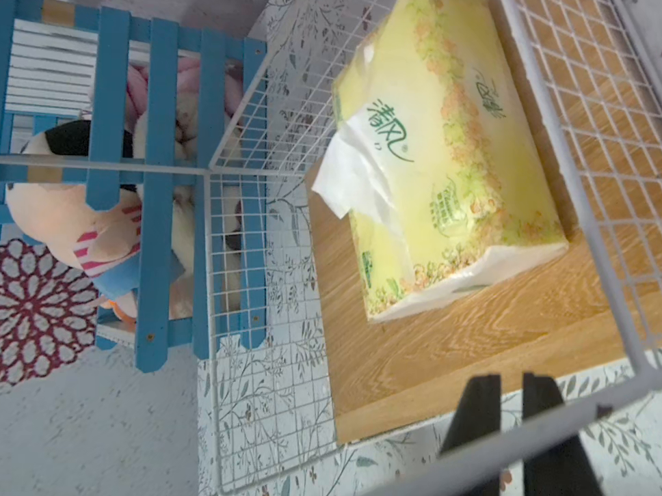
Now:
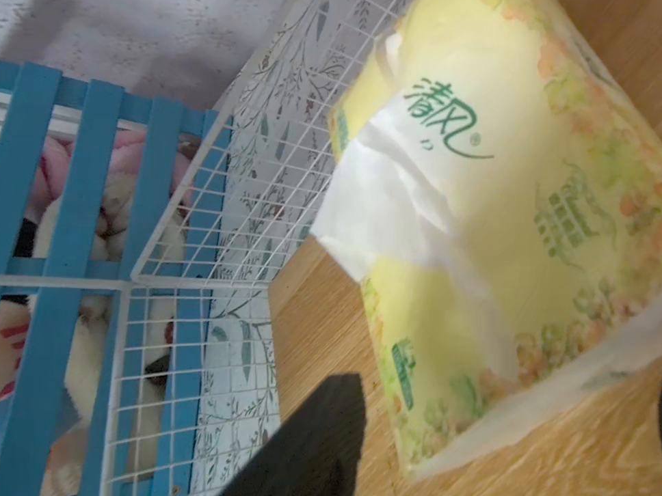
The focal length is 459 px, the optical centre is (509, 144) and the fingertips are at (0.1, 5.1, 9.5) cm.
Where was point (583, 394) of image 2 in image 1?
[466, 292]
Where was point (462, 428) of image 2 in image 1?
[393, 303]
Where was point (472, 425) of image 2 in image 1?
[397, 302]
